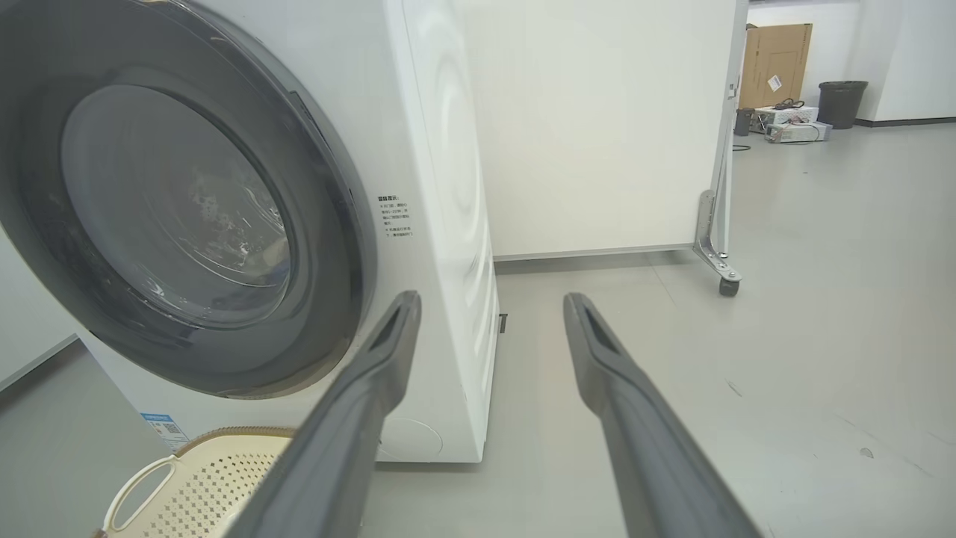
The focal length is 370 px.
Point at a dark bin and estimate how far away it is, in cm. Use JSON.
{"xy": [839, 101], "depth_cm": 234.9}
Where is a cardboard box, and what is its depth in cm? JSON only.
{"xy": [773, 64], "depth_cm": 255.8}
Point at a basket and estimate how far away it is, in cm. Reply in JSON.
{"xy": [187, 448], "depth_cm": 52.6}
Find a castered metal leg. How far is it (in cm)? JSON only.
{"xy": [706, 242], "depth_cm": 101.4}
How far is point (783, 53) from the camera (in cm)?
251.3
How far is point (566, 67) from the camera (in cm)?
82.4
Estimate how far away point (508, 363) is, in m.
0.82
